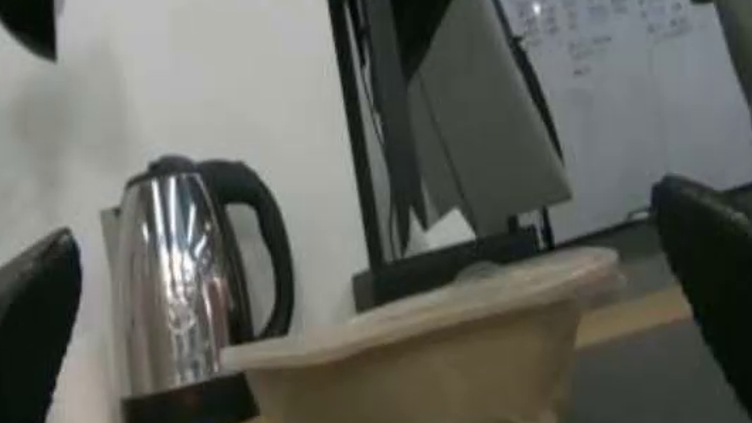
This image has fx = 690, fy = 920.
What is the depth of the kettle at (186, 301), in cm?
77.5
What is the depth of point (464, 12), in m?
1.828
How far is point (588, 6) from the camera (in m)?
2.757
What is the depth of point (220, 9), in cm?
91.4
